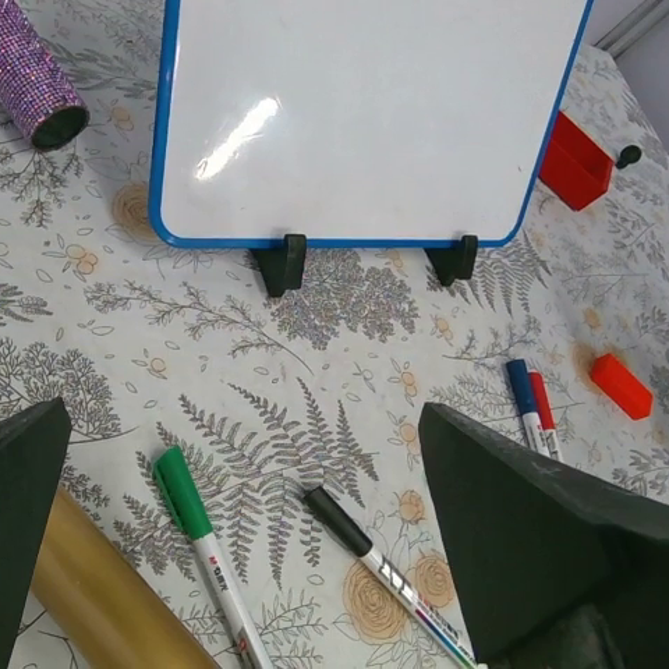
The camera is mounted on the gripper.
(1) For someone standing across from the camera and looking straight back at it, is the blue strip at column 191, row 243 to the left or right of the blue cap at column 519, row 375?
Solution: right
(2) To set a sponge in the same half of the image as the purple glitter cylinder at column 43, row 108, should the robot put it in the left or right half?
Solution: left
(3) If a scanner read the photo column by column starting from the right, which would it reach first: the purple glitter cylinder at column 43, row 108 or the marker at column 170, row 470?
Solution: the marker
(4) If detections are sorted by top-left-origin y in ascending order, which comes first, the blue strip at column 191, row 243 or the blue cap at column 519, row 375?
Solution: the blue strip
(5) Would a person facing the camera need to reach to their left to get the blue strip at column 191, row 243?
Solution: no
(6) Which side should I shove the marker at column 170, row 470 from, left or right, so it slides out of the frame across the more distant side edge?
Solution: left
